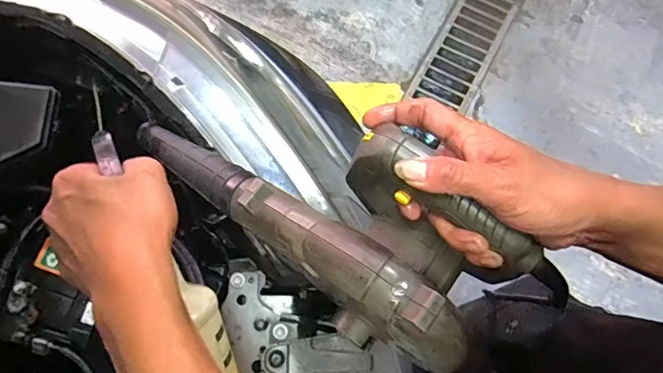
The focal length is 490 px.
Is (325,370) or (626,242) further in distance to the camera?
(325,370)

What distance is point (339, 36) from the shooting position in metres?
1.828

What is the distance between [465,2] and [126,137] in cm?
161.3

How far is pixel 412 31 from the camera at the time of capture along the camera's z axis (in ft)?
6.036

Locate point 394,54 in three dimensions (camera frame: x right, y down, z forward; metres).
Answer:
(0.232, -0.487, 1.795)

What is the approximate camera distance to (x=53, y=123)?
22.76 inches

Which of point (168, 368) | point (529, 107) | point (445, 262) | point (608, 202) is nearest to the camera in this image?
point (168, 368)

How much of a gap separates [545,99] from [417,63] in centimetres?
48.4

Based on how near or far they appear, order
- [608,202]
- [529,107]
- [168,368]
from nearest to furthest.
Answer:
[168,368]
[608,202]
[529,107]

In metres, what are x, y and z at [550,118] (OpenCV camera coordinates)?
(0.782, -0.245, 1.758)

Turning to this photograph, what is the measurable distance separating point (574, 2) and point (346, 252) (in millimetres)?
1993

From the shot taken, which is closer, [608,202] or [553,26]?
[608,202]

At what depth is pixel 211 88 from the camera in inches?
23.57

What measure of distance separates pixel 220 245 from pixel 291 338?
0.519ft

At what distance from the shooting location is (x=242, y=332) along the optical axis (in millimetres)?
581

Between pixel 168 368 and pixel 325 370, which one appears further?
pixel 325 370

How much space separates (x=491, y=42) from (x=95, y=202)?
182.1cm

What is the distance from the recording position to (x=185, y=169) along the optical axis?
0.486 meters

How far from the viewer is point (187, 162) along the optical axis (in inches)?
19.02

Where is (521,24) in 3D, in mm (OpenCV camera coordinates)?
(737, -629, 1899)

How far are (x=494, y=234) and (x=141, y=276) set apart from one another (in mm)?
226

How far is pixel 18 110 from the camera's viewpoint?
0.570 metres

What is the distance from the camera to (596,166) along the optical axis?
1.702 metres
